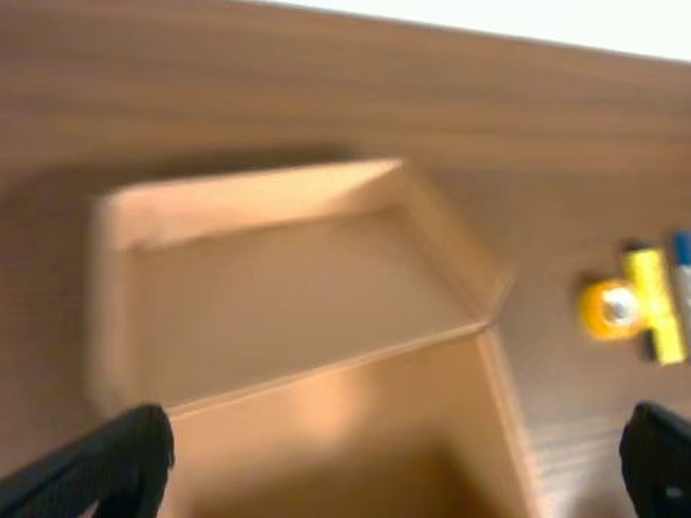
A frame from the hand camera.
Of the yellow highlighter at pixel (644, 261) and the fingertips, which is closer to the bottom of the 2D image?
the fingertips

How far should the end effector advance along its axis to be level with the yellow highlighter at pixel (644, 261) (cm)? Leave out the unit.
34.2

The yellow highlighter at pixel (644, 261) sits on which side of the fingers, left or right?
right

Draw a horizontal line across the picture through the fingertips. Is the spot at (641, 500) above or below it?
below

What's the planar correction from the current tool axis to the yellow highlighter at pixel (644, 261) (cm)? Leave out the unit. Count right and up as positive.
[23.6, -13.1]

